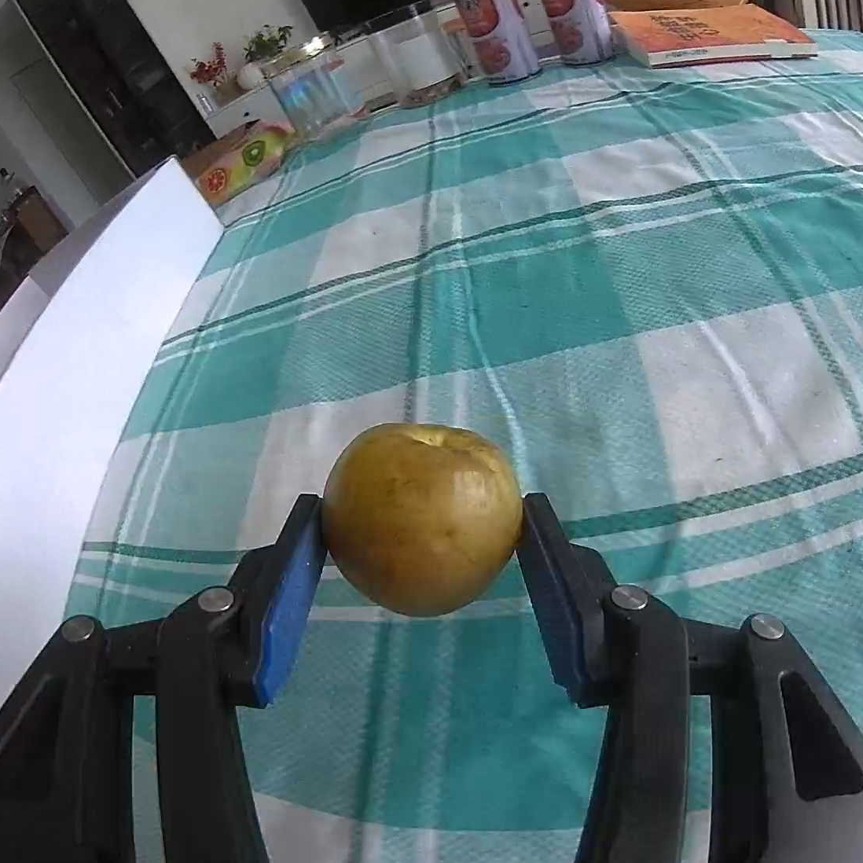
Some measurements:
With the camera unmoved, the horizontal direction the orange book must move in to be centred is left.
Horizontally in the image, the apple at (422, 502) is, relative to the orange book, to the left.
Considering only the image's vertical axis, the way the orange book lies from the apple is up.
Along the camera's depth axis, the apple relative to the orange book is closer.
